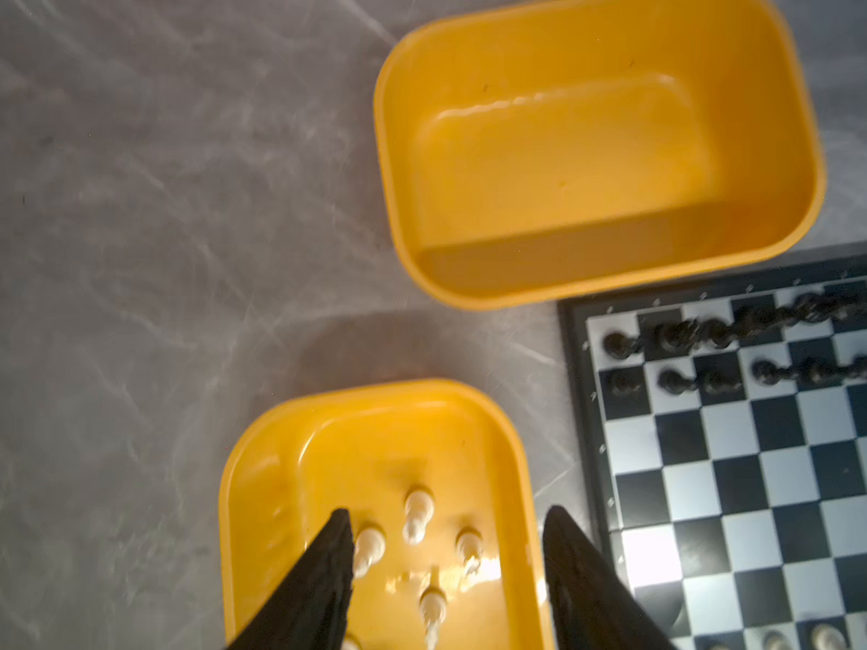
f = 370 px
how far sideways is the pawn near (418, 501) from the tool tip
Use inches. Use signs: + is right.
-0.8
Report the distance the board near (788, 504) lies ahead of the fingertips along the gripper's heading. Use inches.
3.8
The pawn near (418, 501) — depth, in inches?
9.6
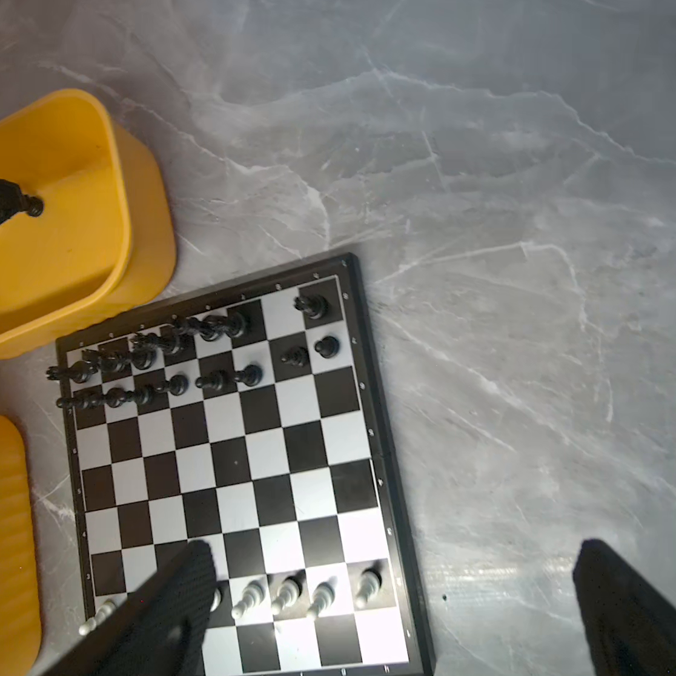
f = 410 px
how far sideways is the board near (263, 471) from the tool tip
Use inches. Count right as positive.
-3.8
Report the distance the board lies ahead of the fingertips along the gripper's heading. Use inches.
6.7
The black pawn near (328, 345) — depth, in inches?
11.7
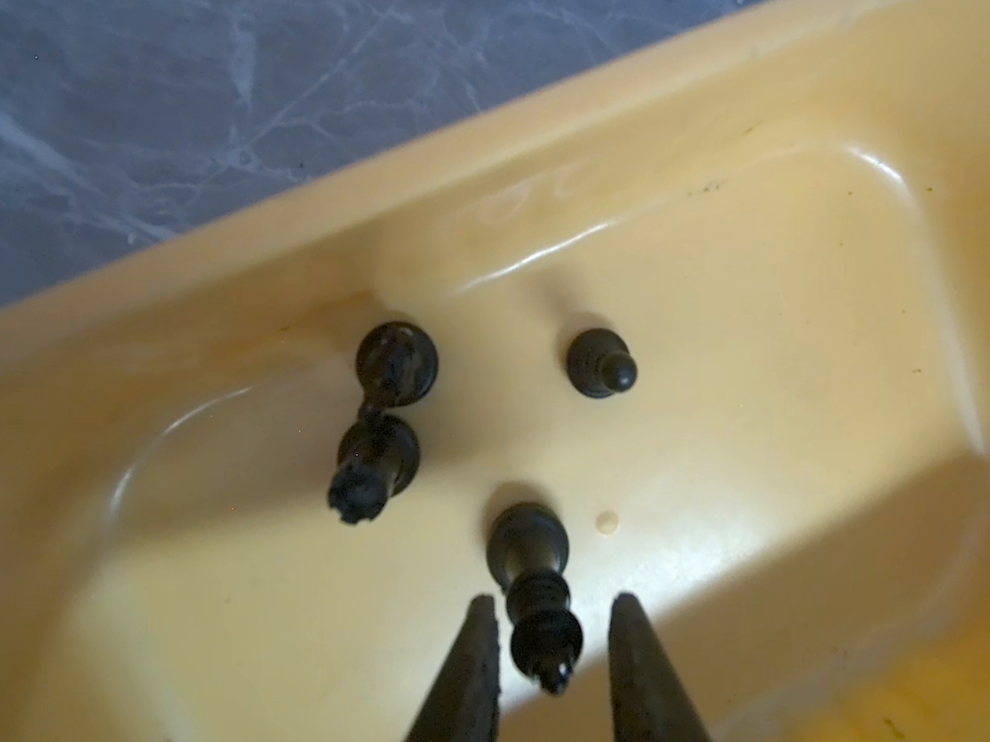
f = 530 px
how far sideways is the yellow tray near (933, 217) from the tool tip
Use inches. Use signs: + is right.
+4.0
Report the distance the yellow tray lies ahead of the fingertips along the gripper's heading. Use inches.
2.9
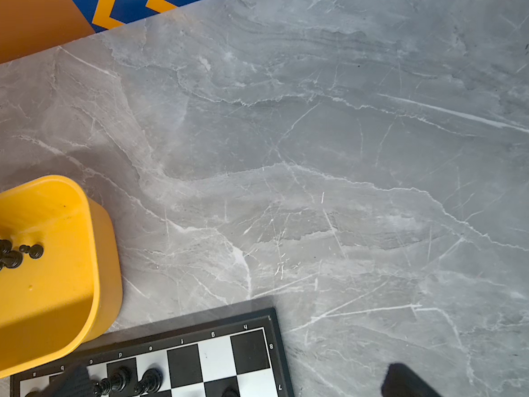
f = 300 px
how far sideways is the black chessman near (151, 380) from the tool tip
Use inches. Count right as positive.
-2.9
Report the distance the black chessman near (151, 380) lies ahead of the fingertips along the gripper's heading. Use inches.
4.7
